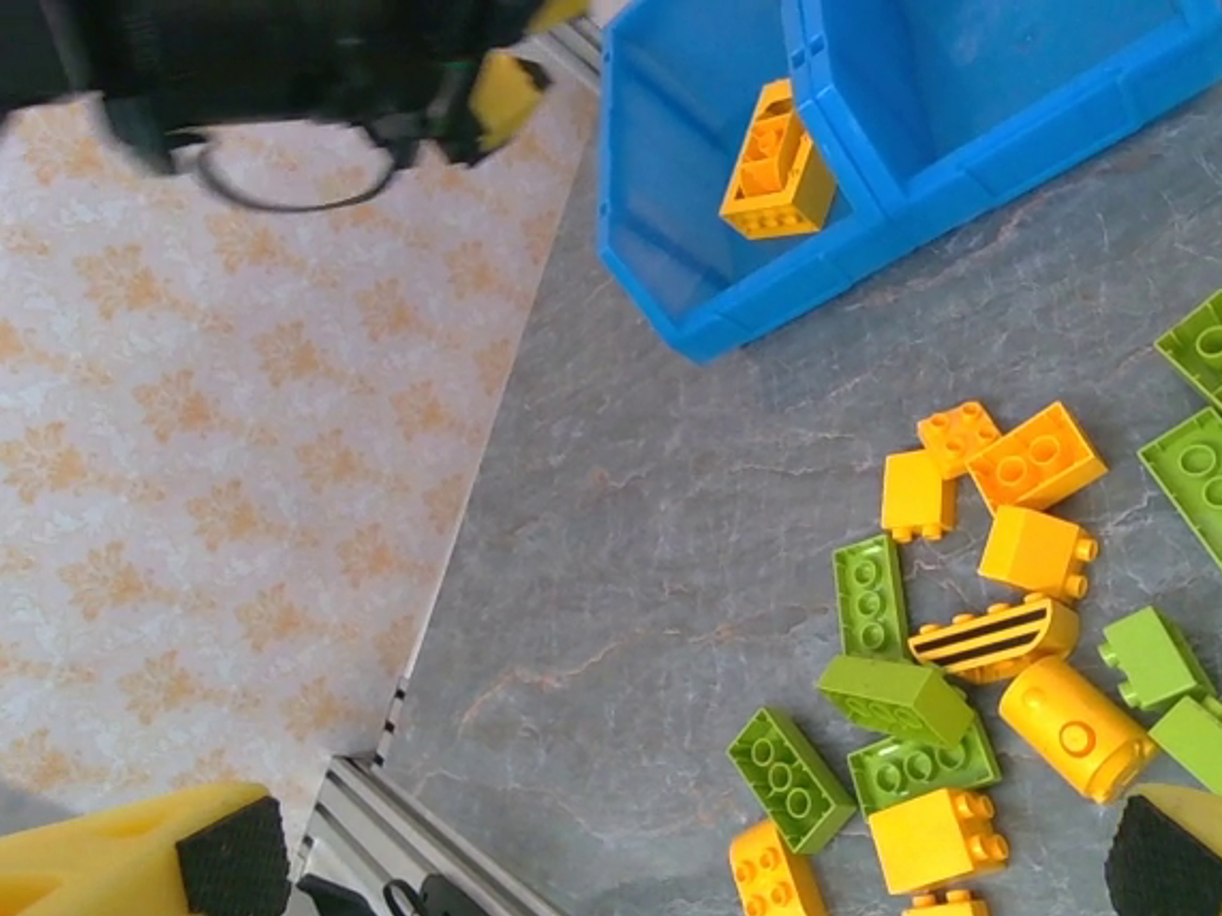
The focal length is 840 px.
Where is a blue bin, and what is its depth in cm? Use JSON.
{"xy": [944, 108], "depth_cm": 47.8}
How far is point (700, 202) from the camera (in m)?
0.565
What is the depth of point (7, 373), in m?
0.574
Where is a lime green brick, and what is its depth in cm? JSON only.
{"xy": [777, 760], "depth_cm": 40.6}
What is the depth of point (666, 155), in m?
0.555
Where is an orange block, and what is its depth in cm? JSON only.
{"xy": [782, 899], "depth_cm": 38.0}
